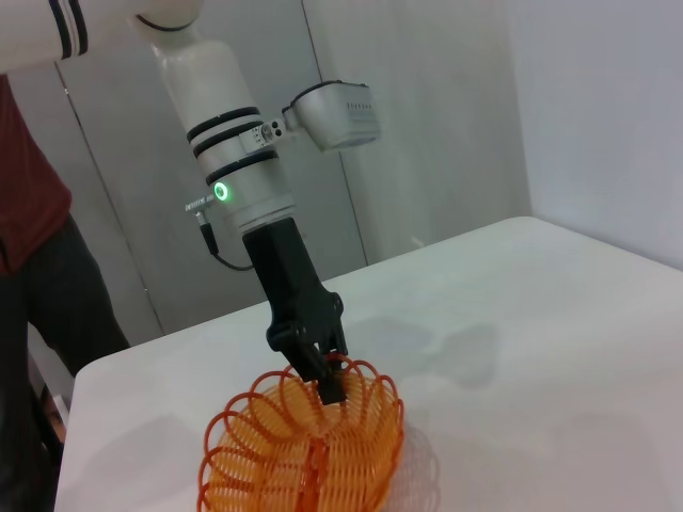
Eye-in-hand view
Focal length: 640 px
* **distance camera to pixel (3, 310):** 42.0 inches
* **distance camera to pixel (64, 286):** 46.6 inches
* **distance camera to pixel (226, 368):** 25.9 inches
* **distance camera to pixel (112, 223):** 72.2 inches
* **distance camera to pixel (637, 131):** 24.8 inches
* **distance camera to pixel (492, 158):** 43.3 inches
